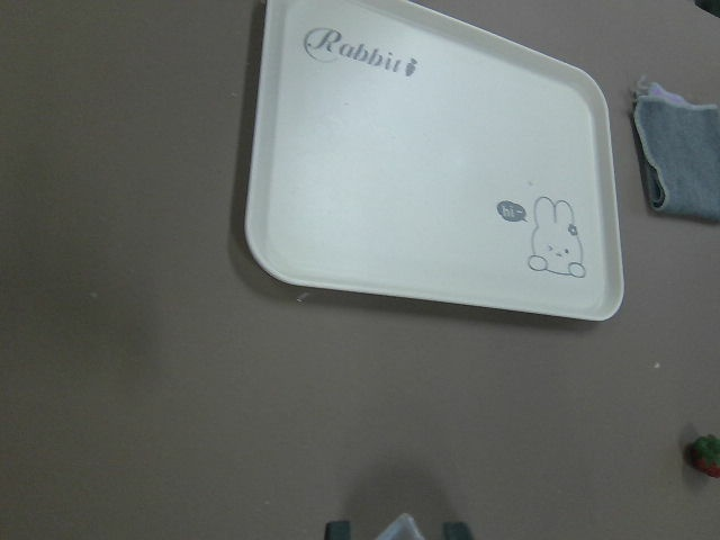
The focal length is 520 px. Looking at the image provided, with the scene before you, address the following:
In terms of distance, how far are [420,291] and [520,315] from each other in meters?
0.09

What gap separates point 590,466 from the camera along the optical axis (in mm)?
381

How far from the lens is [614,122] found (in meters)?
0.48

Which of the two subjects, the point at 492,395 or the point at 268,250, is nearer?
the point at 268,250

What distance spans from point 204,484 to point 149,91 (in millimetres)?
216

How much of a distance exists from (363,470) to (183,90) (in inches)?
9.66

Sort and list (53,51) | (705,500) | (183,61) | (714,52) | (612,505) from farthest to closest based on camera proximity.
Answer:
(714,52), (705,500), (612,505), (183,61), (53,51)

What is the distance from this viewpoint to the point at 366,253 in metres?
0.34

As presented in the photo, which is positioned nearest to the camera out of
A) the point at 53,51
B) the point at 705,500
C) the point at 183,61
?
the point at 53,51

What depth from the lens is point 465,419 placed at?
343 mm

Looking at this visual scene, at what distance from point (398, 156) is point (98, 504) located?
0.27 meters

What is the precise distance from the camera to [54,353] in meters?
0.25

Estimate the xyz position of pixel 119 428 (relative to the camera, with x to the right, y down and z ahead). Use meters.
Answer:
(-0.118, 0.076, 0.255)

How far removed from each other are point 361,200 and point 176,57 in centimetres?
13.9

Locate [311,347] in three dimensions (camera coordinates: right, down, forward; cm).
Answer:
(-2.9, 4.3, 30.7)

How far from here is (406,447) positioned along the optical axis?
12.62 inches

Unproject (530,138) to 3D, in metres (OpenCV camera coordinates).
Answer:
(0.137, -0.109, 0.423)

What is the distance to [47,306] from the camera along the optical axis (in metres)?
0.25

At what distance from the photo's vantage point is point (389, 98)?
1.210ft

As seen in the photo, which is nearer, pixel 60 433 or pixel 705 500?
pixel 60 433

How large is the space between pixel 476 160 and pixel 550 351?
0.501 feet

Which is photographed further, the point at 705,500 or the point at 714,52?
the point at 714,52

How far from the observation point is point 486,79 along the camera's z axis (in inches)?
16.35
